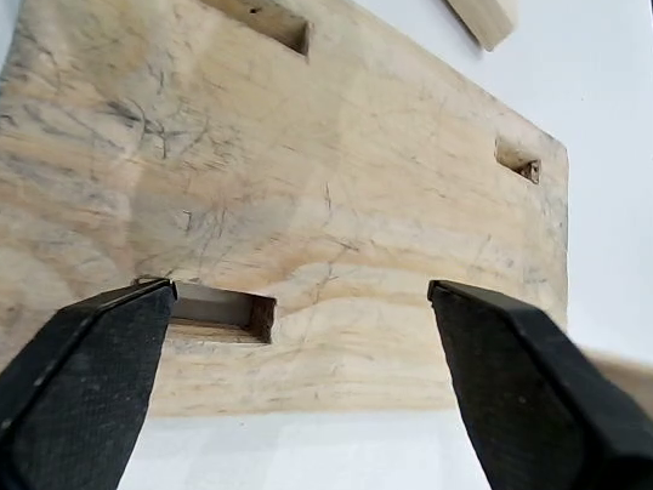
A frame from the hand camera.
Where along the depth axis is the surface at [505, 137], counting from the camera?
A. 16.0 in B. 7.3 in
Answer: B. 7.3 in
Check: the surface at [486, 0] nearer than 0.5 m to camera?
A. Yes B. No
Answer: A. Yes
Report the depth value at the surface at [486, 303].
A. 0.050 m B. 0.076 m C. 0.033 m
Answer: B. 0.076 m
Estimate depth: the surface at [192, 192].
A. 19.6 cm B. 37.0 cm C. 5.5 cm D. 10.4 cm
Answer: D. 10.4 cm
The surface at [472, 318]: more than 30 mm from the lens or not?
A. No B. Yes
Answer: B. Yes
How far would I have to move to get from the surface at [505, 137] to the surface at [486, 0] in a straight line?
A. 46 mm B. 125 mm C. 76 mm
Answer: C. 76 mm
